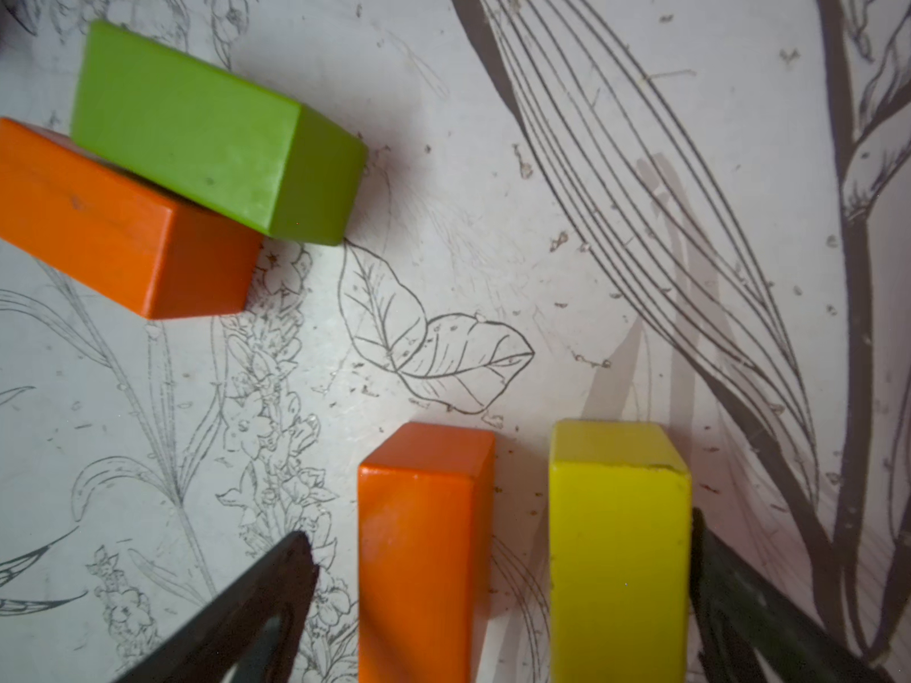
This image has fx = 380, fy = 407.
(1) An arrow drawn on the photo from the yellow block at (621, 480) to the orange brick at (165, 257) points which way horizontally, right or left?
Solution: Left.
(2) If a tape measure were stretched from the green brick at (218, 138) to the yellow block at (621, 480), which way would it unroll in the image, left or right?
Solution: Right.
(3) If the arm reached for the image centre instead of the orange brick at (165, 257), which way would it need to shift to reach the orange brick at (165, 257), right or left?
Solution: Left.
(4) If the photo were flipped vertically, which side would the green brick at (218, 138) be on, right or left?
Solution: Left.
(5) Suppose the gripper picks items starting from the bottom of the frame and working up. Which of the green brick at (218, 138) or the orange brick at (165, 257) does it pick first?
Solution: The orange brick.
